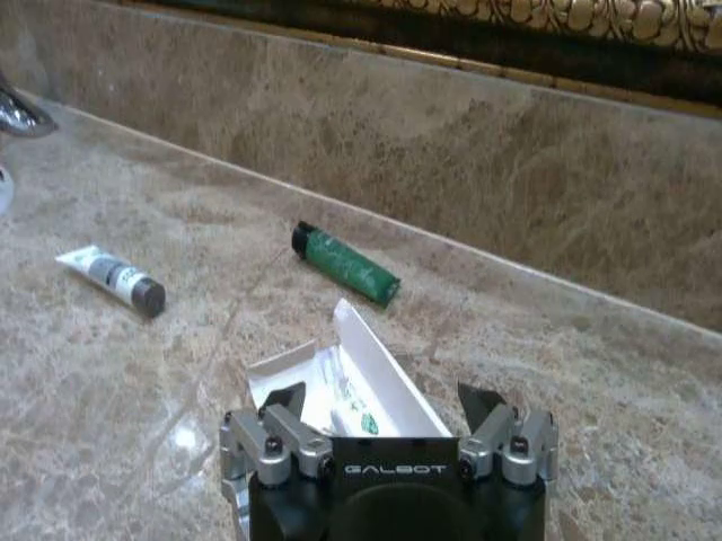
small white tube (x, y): (109, 280)
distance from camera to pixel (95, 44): 48.9 cm
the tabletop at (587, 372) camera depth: 27.3 cm
